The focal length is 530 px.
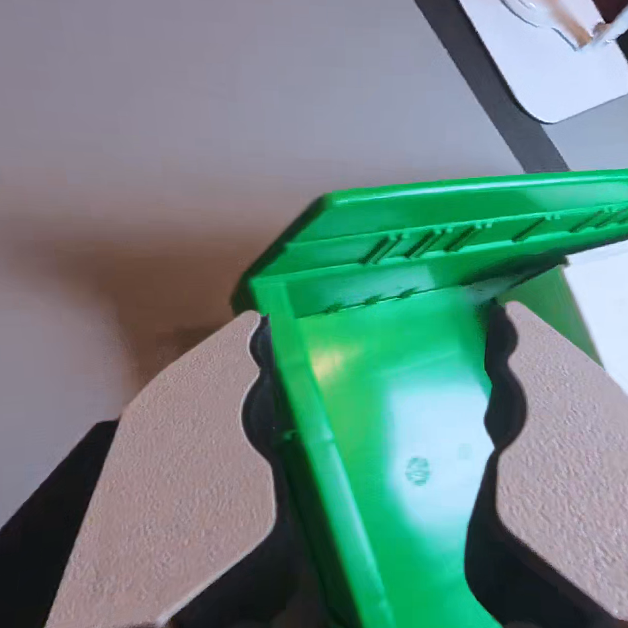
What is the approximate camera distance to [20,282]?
23.3cm

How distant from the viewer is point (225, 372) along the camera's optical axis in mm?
106

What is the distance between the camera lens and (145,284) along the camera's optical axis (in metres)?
0.250

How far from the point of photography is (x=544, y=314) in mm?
288

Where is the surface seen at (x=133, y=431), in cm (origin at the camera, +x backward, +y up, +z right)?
(-9.2, -2.0, -2.9)

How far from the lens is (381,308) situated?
11.32 inches

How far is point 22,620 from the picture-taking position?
6.4 centimetres

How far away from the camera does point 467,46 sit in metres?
0.387

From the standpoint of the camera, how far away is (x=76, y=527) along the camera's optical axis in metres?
0.076

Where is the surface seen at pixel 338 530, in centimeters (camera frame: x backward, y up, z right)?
(-19.0, -8.1, 1.0)

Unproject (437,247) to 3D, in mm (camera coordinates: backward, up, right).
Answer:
(-241, 29, 58)

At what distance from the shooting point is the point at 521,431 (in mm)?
84
